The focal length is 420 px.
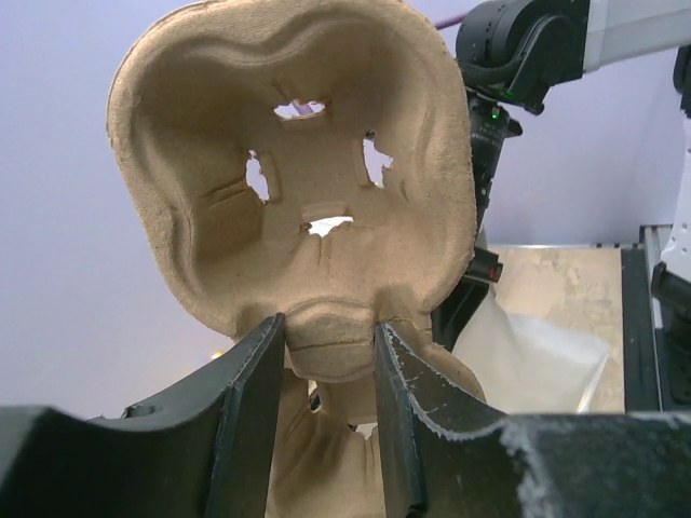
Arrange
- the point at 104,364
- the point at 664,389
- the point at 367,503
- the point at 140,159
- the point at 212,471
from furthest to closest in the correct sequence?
1. the point at 104,364
2. the point at 664,389
3. the point at 367,503
4. the point at 140,159
5. the point at 212,471

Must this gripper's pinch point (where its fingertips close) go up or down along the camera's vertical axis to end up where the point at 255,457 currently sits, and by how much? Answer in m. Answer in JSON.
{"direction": "down", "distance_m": 0.020}

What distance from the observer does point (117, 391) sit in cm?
68.3

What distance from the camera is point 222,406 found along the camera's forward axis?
3.02 inches

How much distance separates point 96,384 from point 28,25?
1.702 feet

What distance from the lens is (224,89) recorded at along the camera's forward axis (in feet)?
0.423

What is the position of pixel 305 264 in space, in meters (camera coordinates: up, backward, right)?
(-0.001, -0.159, -0.018)

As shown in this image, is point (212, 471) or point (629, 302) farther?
point (629, 302)

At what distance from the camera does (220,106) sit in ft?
0.446

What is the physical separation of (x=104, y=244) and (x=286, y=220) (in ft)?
2.027

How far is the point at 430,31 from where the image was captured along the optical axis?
109mm

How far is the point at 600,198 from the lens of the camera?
31.16 inches

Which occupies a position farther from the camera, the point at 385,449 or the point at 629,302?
the point at 629,302

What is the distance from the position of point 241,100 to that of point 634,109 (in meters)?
0.764

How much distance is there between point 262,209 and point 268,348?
7.0 cm

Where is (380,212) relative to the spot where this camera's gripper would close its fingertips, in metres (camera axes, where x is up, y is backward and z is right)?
(0.044, -0.012, 0.019)

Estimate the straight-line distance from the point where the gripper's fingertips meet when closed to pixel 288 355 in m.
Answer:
0.017

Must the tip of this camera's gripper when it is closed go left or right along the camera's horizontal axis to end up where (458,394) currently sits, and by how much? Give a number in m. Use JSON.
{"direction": "right", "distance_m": 0.029}

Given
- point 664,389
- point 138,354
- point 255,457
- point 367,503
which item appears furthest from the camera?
point 138,354

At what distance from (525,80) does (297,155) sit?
195 millimetres

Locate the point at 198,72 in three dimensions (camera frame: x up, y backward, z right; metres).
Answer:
(0.055, -0.121, -0.045)

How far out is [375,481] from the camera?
0.197 m

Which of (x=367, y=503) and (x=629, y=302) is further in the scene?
(x=629, y=302)

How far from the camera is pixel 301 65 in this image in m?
0.121

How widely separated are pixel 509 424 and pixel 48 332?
2.377ft

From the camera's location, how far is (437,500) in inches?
2.23

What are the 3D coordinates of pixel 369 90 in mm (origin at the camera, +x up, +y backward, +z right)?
(56, -136, 6)
